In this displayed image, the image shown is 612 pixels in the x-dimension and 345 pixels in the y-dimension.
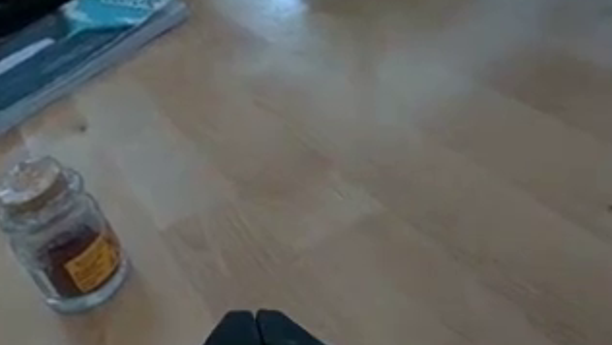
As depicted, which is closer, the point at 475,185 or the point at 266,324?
the point at 266,324

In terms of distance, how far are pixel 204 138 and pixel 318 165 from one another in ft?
0.247

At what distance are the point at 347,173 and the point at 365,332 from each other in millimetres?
91

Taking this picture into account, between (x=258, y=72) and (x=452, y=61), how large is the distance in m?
0.112

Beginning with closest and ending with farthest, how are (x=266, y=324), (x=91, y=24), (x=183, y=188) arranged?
1. (x=266, y=324)
2. (x=183, y=188)
3. (x=91, y=24)

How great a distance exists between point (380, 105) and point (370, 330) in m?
0.142

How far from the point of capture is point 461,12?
393 millimetres

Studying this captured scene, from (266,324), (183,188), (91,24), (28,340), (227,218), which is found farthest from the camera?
(91,24)

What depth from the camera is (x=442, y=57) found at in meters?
0.359

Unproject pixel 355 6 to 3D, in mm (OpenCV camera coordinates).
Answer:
(30, -108, 433)

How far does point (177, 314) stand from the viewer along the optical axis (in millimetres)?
248

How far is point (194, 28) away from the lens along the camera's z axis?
469mm

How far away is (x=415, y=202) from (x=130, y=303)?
5.01 inches

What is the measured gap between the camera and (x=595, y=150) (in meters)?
0.277

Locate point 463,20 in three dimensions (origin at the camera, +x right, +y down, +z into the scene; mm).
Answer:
(87, -85, 386)

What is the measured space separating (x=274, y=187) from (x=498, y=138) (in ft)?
0.331

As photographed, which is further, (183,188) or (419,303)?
(183,188)

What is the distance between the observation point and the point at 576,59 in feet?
1.090

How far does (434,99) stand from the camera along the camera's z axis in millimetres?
330

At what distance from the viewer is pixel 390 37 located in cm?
39.0

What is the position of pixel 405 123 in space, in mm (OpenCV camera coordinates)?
(46, -23, 319)

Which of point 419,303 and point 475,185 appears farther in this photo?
point 475,185

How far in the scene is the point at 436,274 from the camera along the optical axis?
0.790ft
